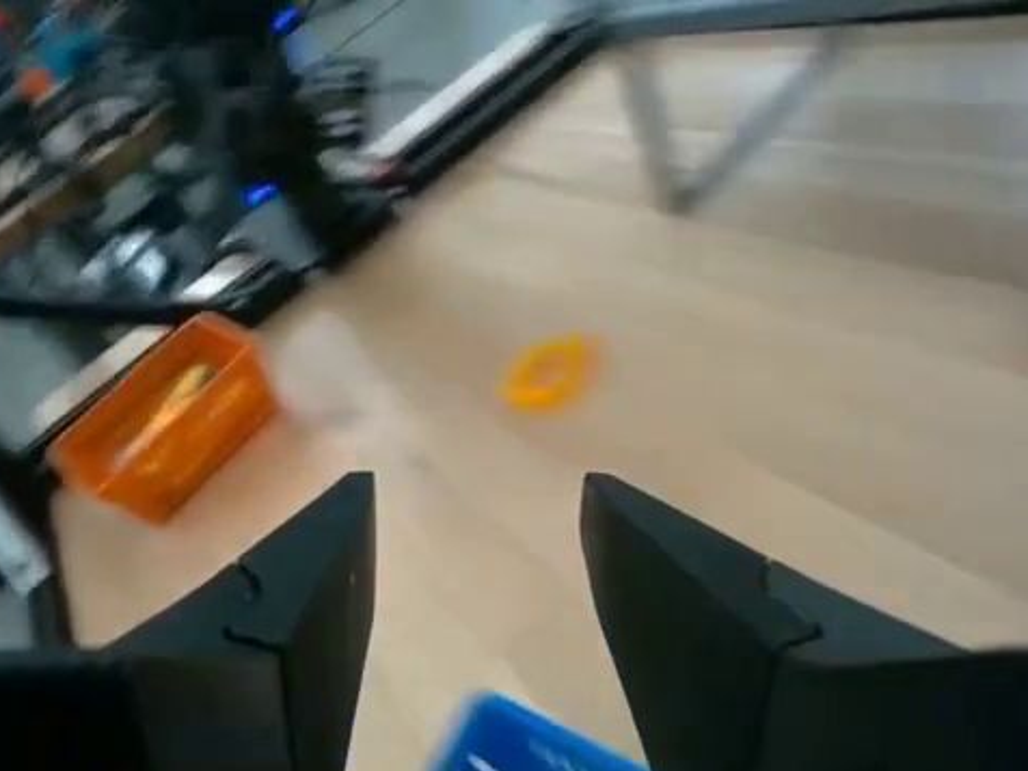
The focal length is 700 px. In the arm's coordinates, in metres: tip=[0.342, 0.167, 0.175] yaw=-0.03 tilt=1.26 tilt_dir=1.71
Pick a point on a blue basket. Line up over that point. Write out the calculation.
Blue basket: at (508, 744)
Spot straight below the gripper: below the image
Error right in the image ≈ -0.059 m
Error up in the image ≈ 0.028 m
Image right, in the arm's axes = (cos(yaw), sin(yaw)) = (cos(-0.03), sin(-0.03)) = (1.000, -0.030)
Image up, in the arm's axes = (-sin(yaw), cos(yaw)) = (0.030, 1.000)
Move = error right × image right + error up × image up = -0.059 × (1.000, -0.030) + 0.028 × (0.030, 1.000) = (-0.058, 0.030) m
New position = tip + move = (0.342, 0.167) + (-0.058, 0.030) = (0.284, 0.197) m
Distance to move = √((-0.058)² + 0.030²) = 0.065 m
Lined up before the move (within 0.02 m)? 0.065 ≥ 0.02, so no
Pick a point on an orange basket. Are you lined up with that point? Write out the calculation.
Orange basket: at (188, 407)
Spot straight below the gripper: below the image
Error right in the image ≈ -0.263 m
Error up in the image ≈ 0.282 m
Image right, in the arm's axes = (cos(yaw), sin(yaw)) = (cos(-0.03), sin(-0.03)) = (1.000, -0.030)
Image up, in the arm's axes = (-sin(yaw), cos(yaw)) = (0.030, 1.000)
Move = error right × image right + error up × image up = -0.263 × (1.000, -0.030) + 0.282 × (0.030, 1.000) = (-0.255, 0.290) m
New position = tip + move = (0.342, 0.167) + (-0.255, 0.290) = (0.087, 0.457) m
Distance to move = √((-0.255)² + 0.290²) = 0.386 m
Lined up (within 0.02 m)? 0.386 ≥ 0.02, so no
